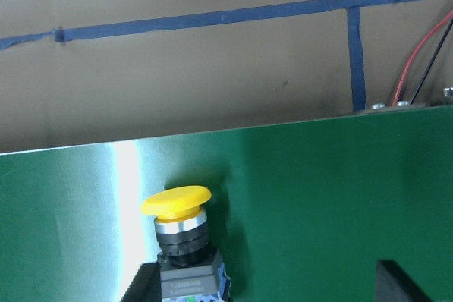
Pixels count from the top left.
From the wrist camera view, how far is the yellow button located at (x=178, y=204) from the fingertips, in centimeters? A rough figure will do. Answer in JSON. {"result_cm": 6}
